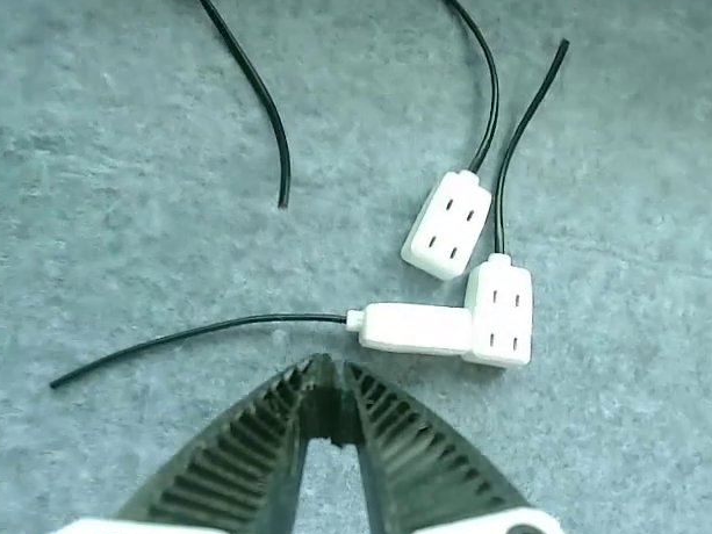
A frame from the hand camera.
How far from point (351, 143) is point (270, 253)? (in inches)
2.9
Say the depth of point (322, 497). (in inches)
9.4
distance camera point (581, 431)
(in inches)
10.4
what is distance of point (397, 239) to the camera
(in inches)
10.7
I'd like the distance from the camera to point (308, 526). (in inches)
9.2
What's the depth of point (453, 419) in this frame? (in inches)
10.0
I want to know how far point (351, 143) is from the camera. (in inches)
10.9
